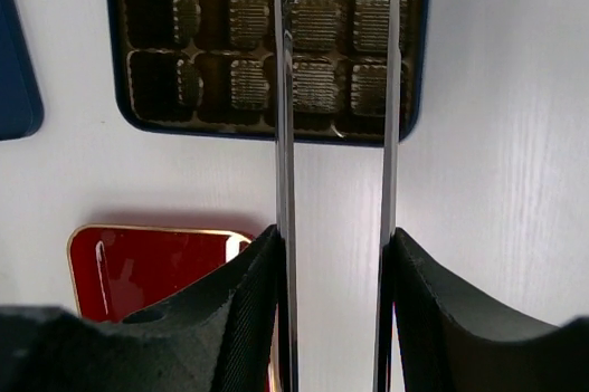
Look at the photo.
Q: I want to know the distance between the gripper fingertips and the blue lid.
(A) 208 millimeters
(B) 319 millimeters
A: B
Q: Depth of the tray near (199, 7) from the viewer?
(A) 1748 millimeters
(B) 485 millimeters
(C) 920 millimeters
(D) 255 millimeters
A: D
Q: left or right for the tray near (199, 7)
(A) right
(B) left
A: B
